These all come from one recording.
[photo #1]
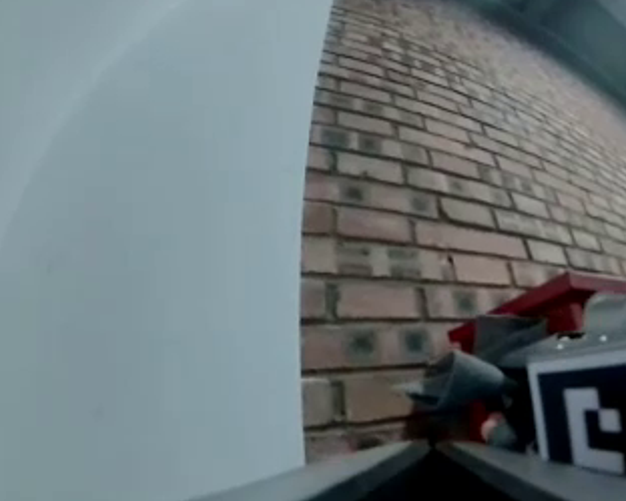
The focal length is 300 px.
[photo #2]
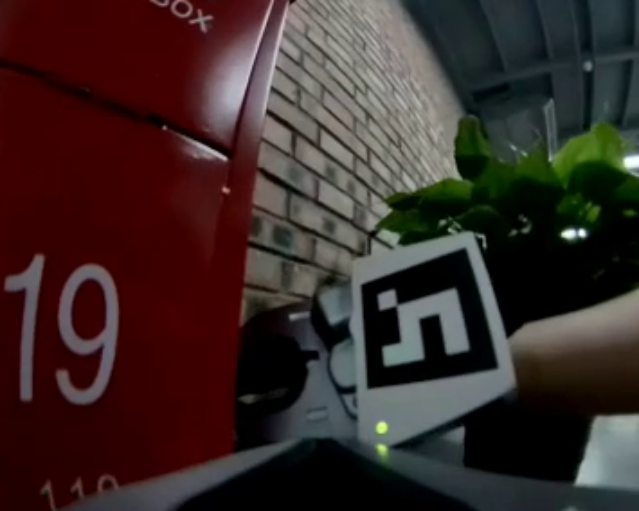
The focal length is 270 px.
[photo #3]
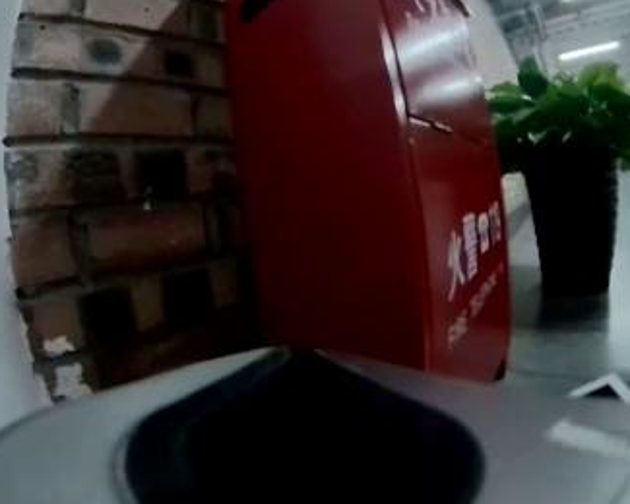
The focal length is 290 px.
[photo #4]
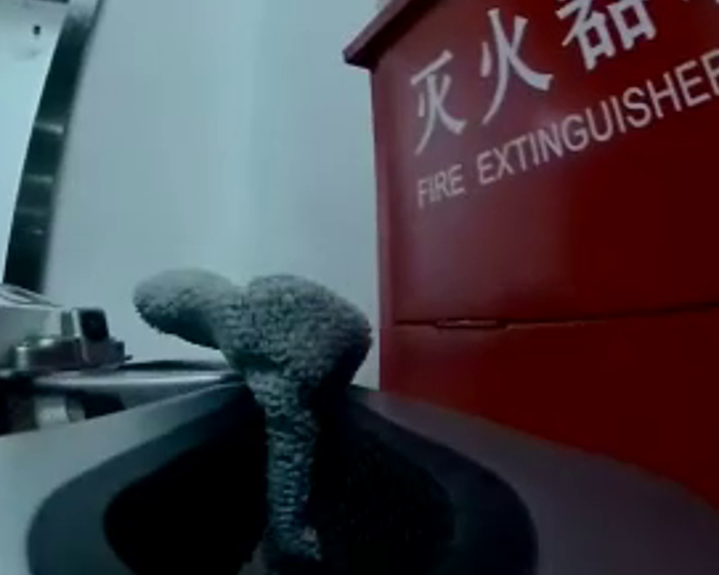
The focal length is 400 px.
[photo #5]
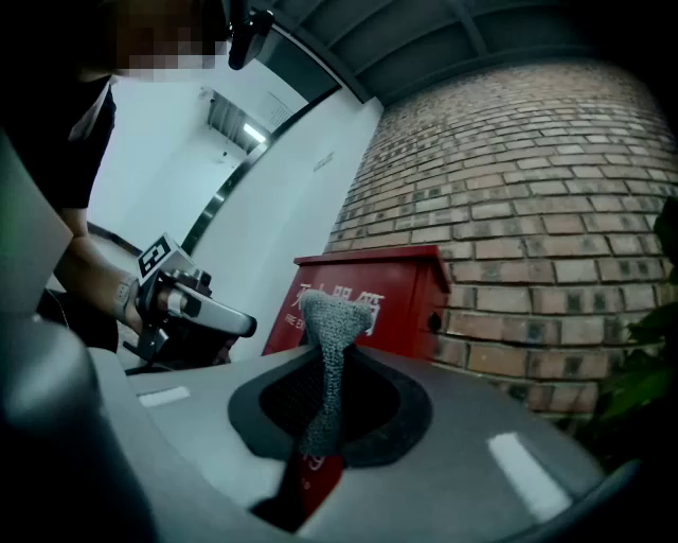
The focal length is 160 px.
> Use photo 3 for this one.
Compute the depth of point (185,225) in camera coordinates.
Point (185,225) sits about 26.8 cm away.
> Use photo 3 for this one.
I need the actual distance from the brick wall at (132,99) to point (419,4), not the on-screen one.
They're about 28.6 cm apart.
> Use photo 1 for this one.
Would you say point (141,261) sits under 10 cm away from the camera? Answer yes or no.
no
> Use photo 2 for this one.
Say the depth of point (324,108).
Roughly 58.4 cm.
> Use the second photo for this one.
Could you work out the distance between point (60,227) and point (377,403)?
Roughly 13.8 cm in a straight line.
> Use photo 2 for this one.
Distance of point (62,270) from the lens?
It's 7.6 cm away.
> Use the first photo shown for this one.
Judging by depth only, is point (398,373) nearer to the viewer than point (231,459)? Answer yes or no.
no
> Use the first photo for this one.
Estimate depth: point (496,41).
It's roughly 118.2 cm from the lens.
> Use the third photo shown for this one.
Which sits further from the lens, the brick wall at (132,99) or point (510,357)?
Point (510,357) is the farther one.
